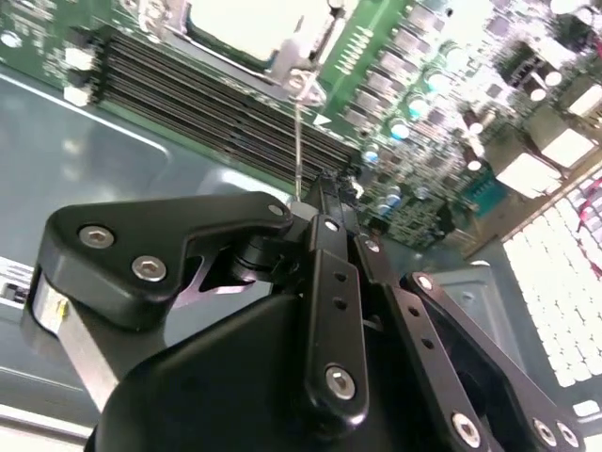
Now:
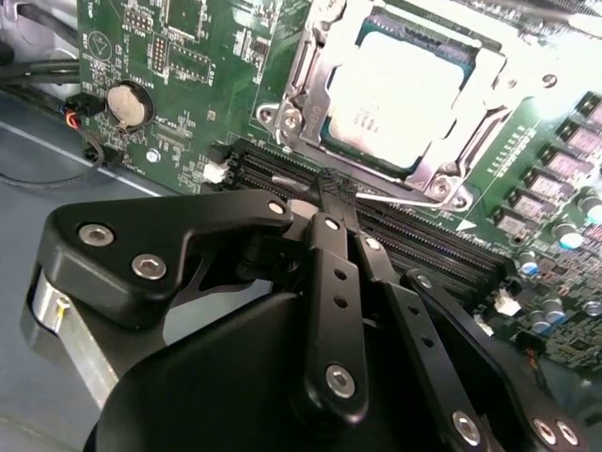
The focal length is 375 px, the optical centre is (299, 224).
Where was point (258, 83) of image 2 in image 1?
out of view
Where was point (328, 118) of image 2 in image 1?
[190, 5]
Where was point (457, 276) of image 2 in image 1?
[314, 166]
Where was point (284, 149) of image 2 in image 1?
[151, 38]
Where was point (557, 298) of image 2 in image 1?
[396, 185]
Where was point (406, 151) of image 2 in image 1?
[264, 44]
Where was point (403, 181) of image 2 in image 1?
[263, 75]
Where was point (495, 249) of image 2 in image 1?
[347, 142]
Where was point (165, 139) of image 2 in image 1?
[21, 21]
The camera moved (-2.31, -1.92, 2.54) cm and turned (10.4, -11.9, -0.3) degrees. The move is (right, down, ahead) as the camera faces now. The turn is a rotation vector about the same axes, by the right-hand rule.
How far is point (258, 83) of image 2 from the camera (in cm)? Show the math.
Match in image 1: out of view, so can't triangulate
Estimated depth ≈ 16.0 cm
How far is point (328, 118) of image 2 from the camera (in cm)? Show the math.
Match in image 1: (190, 5)
Lens distortion: small
Without the rotation = (190, 5) rotated by (-10.4, 11.9, 0.3) degrees = (277, 94)
Parallax in x = 277 − 328 = -51 px
Pixels from centre = 277 − 299 = -22 px
Depth = (focal length × move right − pixels from centre × move ahead) ÷ parallax = (375 × (-2.31) − (-22) × 2.54) ÷ (-51) = (-866.25 − (-55.88)) ÷ (-51) = -810.37 ÷ (-51) = 15.9 cm
